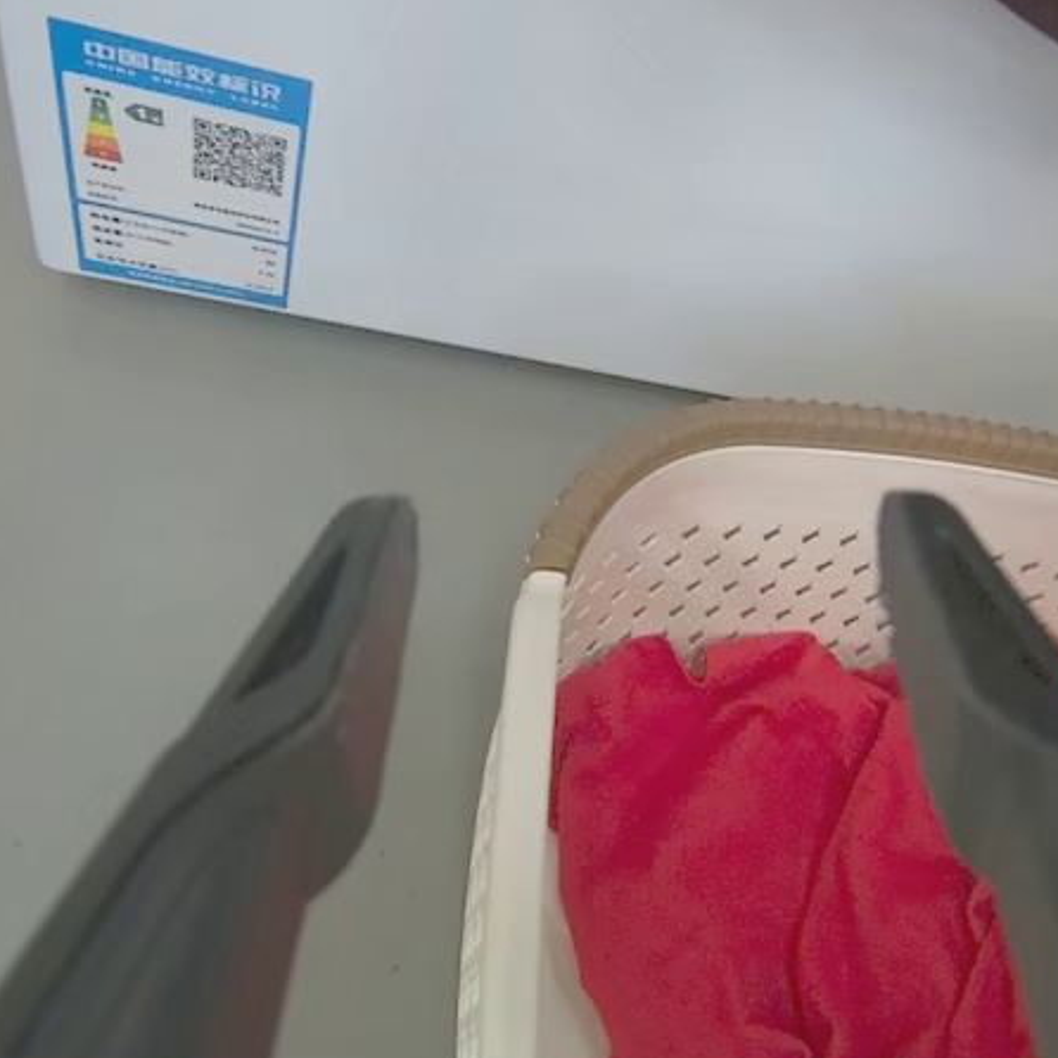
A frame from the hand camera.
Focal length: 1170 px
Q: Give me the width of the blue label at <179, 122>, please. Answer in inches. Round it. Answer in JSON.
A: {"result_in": 3}
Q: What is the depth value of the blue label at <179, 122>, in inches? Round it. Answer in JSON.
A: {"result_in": 14}
